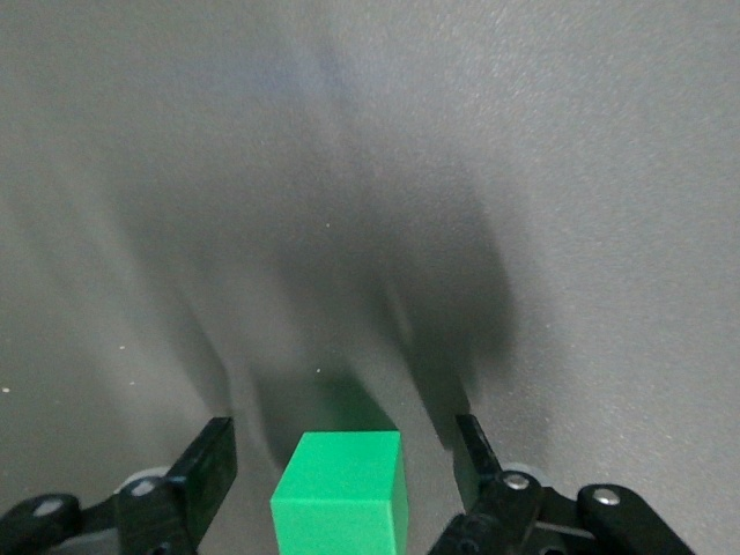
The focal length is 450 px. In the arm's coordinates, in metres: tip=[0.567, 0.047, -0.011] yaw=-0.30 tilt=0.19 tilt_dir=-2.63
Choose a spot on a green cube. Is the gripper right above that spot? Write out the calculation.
Green cube: pixel (340, 503)
Where the gripper would land: (345, 451)
Offset right in the image: about 0.007 m
Offset up in the image: about 0.012 m (as if seen from straight overhead; perspective puts the point's pixel below the landing spot)
Image right, in the arm's axes = (cos(yaw), sin(yaw)) = (cos(-0.30), sin(-0.30)) = (0.955, -0.296)
Image up, in the arm's axes = (-sin(yaw), cos(yaw)) = (0.296, 0.955)
Move = offset right * image right + offset up * image up = 0.007 * (0.955, -0.296) + 0.012 * (0.296, 0.955) = (0.010, 0.009) m
New position = tip + move = (0.567, 0.047) + (0.010, 0.009) = (0.577, 0.056) m
Length of the move = sqrt(0.010^2 + 0.009^2) = 0.013 m
Lined up (within 0.02 m)? 0.013 < 0.02, so yes
